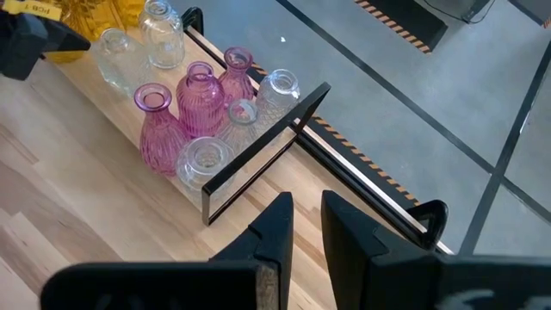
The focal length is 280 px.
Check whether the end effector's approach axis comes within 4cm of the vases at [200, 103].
No.
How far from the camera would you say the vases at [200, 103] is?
Somewhere near 34.3cm.
